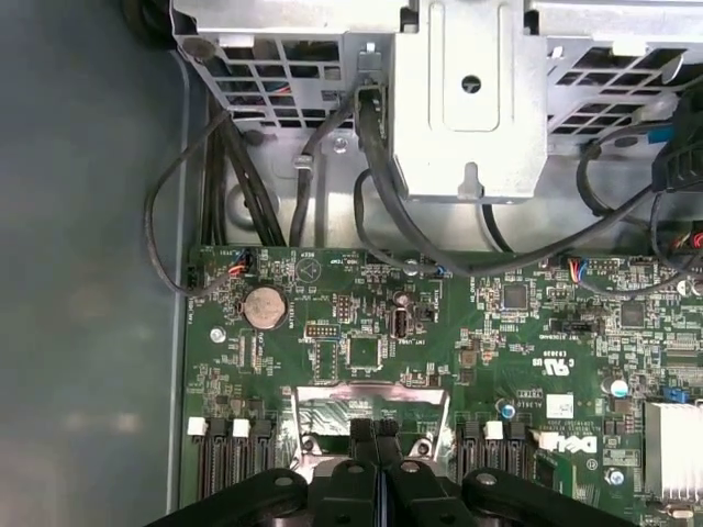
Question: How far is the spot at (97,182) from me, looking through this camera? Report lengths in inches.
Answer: Close to 5.6 in.

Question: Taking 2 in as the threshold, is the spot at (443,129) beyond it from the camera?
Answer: yes

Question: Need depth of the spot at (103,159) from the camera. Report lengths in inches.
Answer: The depth is 5.8 in.

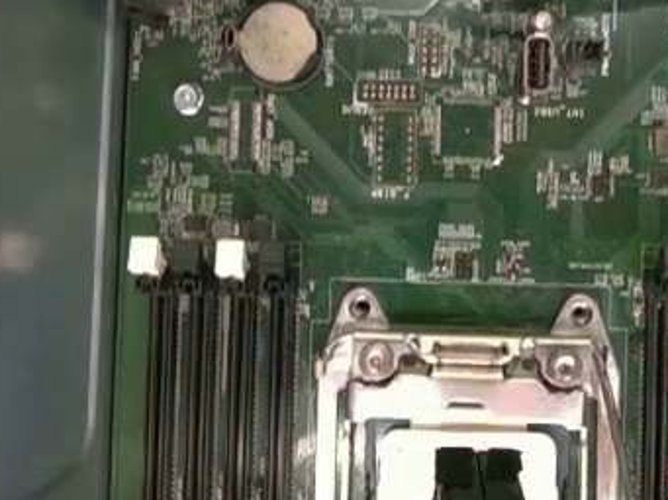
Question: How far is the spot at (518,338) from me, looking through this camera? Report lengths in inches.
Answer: Close to 7.5 in.

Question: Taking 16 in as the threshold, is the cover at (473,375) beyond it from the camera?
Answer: no

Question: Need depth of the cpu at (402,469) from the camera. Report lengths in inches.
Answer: The depth is 7.6 in.

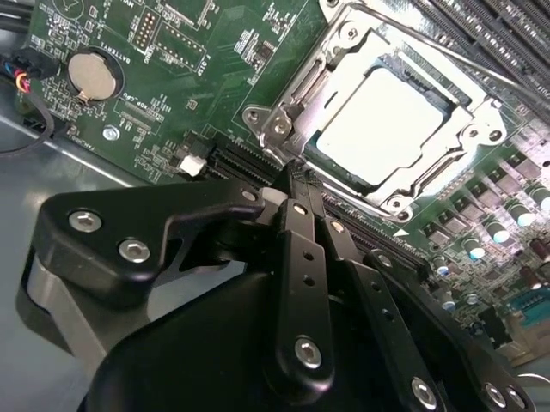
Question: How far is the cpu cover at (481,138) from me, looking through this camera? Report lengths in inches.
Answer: Close to 5.9 in.

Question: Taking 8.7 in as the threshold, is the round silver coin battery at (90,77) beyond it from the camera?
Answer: no

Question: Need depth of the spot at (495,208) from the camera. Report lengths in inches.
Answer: The depth is 6.8 in.

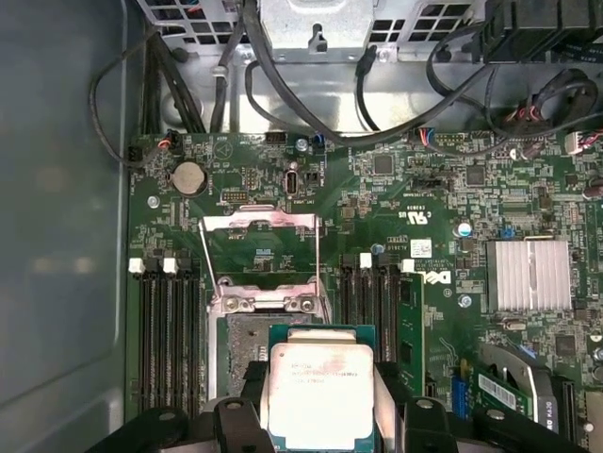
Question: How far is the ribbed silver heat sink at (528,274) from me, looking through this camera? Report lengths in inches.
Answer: Close to 8.7 in.

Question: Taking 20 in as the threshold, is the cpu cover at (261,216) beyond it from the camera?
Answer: no

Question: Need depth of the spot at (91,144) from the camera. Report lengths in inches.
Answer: The depth is 8.0 in.

